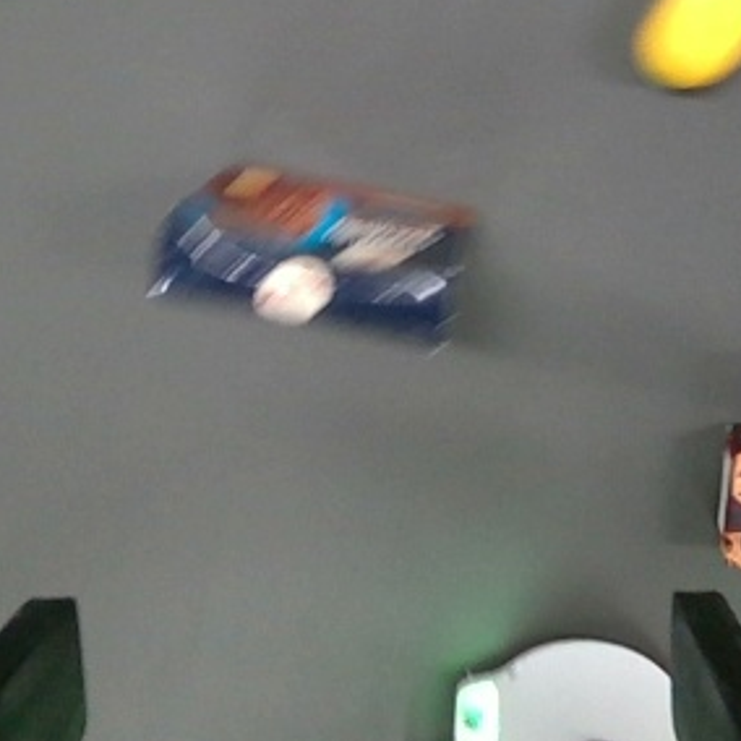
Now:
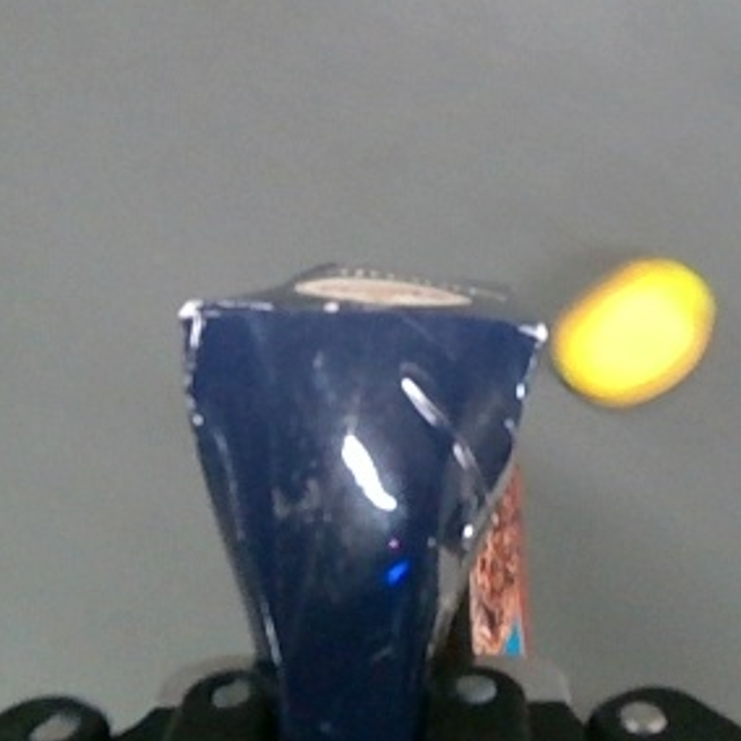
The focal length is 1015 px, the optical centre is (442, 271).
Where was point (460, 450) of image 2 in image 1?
moved
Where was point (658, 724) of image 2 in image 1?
on the gripper
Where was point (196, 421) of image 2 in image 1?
moved
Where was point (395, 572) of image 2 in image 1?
moved
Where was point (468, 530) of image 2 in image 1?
moved
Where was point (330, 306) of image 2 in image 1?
moved
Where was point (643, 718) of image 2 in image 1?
on the gripper
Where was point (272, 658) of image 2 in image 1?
on the gripper
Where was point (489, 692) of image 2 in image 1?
on the gripper
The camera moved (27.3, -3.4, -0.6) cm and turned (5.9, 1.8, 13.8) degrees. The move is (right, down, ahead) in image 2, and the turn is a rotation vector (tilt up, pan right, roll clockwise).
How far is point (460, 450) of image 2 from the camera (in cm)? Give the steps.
Same point in image 1: it moved, so can't triangulate
Depth ≈ 12.3 cm
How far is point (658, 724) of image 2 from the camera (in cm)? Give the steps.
Same point in image 1: it moves with the camera, so can't triangulate
Depth ≈ 10.6 cm
